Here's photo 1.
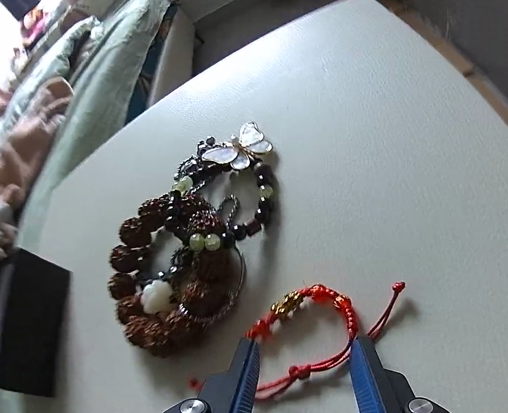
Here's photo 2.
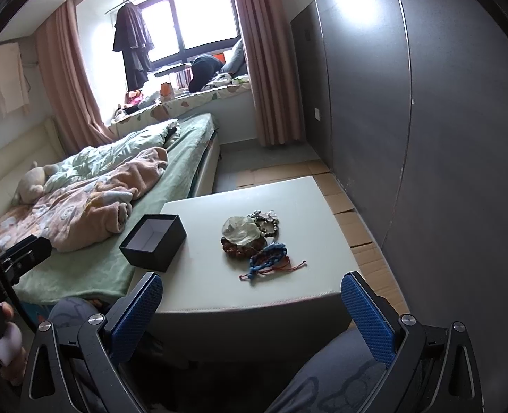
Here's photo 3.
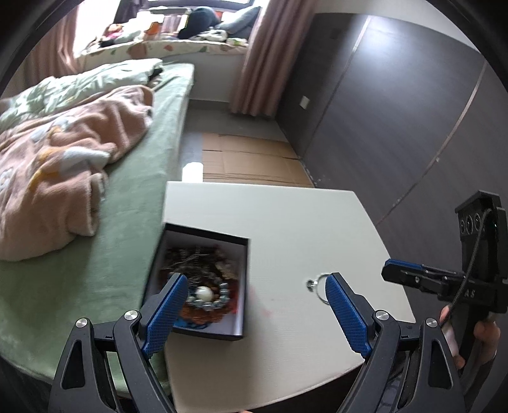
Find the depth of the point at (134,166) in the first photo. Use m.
About 0.273 m.
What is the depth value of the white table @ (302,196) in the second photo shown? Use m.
About 0.509 m.
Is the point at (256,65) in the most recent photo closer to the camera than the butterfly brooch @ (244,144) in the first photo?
Nope.
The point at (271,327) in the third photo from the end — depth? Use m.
About 0.134 m.
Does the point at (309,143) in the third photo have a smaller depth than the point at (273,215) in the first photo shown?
Nope.
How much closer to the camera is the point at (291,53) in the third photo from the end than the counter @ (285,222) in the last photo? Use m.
0.105 m.
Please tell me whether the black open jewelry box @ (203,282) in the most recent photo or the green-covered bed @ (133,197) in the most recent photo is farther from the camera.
The green-covered bed.
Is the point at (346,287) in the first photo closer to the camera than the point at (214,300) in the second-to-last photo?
Yep.
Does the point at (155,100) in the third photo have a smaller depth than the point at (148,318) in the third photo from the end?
Nope.
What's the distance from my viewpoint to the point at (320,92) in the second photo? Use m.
About 1.240 m.
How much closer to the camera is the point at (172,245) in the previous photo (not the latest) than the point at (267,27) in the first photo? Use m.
0.839 m.
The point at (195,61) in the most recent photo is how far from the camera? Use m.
About 1.119 m.
